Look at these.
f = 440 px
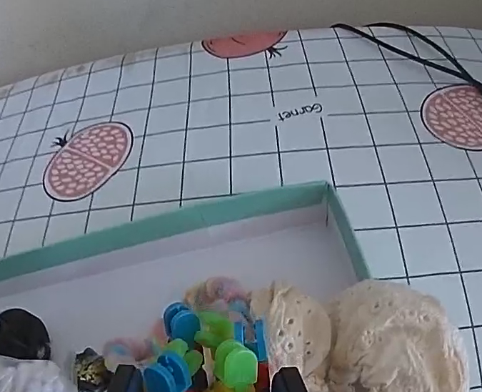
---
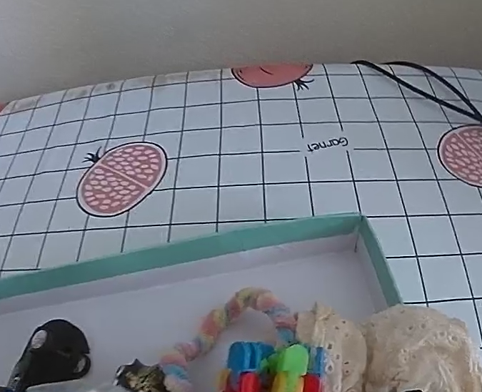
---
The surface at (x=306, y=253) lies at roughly 236mm from the camera.
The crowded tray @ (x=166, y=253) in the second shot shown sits 226mm from the camera.
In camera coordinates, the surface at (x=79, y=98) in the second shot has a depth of 373mm.
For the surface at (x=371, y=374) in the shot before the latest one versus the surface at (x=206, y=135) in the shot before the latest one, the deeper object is the surface at (x=206, y=135) in the shot before the latest one.
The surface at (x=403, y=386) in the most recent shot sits 143mm from the camera.
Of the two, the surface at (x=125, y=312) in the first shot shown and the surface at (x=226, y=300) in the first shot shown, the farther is the surface at (x=125, y=312) in the first shot shown.
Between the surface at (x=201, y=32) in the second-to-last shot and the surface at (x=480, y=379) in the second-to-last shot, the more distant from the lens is the surface at (x=201, y=32) in the second-to-last shot.
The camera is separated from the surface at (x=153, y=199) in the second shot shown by 286mm.
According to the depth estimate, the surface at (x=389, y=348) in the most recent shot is 157mm from the camera.
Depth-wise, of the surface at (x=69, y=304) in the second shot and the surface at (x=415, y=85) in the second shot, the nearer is the surface at (x=69, y=304) in the second shot.
